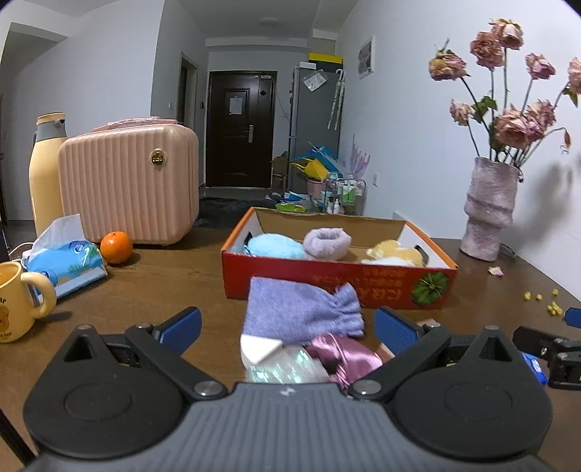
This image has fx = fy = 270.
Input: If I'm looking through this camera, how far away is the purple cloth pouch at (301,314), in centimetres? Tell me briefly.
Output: The camera sees the purple cloth pouch at (301,314) at a depth of 28.5 centimetres.
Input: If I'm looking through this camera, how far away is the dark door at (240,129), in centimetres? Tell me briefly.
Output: The camera sees the dark door at (240,129) at a depth of 439.5 centimetres.
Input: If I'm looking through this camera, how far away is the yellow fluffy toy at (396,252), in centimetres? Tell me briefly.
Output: The camera sees the yellow fluffy toy at (396,252) at a depth of 41.1 centimetres.
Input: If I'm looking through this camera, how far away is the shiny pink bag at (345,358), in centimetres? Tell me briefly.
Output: The camera sees the shiny pink bag at (345,358) at a depth of 20.3 centimetres.
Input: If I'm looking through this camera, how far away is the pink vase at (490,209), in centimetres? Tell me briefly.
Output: The camera sees the pink vase at (490,209) at a depth of 48.9 centimetres.
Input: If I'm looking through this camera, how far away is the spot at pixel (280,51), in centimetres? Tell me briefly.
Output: The camera sees the spot at pixel (280,51) at a depth of 382.9 centimetres.
